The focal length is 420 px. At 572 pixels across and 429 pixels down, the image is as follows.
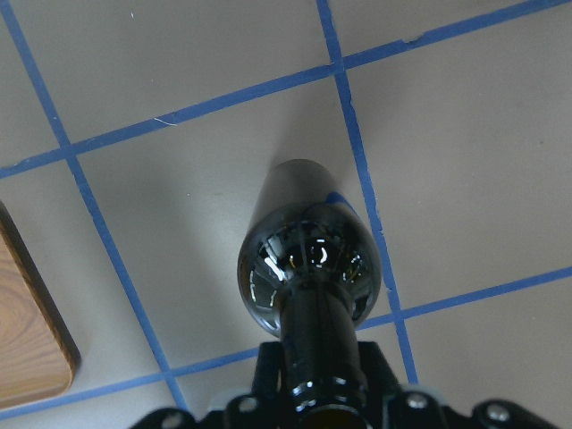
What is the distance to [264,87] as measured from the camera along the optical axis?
0.344 metres

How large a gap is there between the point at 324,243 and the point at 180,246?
0.235 meters

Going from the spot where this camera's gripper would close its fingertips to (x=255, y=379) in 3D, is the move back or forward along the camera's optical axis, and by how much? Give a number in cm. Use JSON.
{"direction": "back", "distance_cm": 3.6}

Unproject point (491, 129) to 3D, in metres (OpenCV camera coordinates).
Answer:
(0.173, -0.073, 0.353)

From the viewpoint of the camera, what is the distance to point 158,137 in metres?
0.357

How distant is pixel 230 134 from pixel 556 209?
11.79 inches

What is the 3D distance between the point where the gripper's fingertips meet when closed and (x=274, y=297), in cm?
3.6

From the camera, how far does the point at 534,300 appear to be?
0.402 m

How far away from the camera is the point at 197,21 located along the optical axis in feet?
1.081

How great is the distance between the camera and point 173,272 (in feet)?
1.295

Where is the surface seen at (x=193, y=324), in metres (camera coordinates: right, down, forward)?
(-0.093, 0.109, 0.412)

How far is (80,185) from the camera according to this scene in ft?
1.214

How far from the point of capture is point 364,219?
0.378m

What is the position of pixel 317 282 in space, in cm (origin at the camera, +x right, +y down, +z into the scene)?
(1.2, 2.8, 16.9)

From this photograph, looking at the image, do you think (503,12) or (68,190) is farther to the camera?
(68,190)

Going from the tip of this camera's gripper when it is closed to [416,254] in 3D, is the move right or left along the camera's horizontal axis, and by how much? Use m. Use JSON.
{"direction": "right", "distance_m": 0.108}

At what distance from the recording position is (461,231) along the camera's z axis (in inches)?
15.00

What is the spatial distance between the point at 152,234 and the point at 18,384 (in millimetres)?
231

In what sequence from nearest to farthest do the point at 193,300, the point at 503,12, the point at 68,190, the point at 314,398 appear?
the point at 314,398
the point at 503,12
the point at 68,190
the point at 193,300

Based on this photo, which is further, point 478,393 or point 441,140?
point 478,393

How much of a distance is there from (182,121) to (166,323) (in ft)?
0.648

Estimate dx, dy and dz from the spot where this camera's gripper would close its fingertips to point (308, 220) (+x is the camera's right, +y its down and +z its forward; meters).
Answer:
(-0.002, -0.055, 0.030)

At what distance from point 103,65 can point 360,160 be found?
8.99 inches

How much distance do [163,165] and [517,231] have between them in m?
0.326

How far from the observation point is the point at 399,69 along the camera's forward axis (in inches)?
13.37

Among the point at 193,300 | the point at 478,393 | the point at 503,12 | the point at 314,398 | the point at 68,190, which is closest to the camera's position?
the point at 314,398

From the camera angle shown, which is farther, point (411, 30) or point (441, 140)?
point (441, 140)
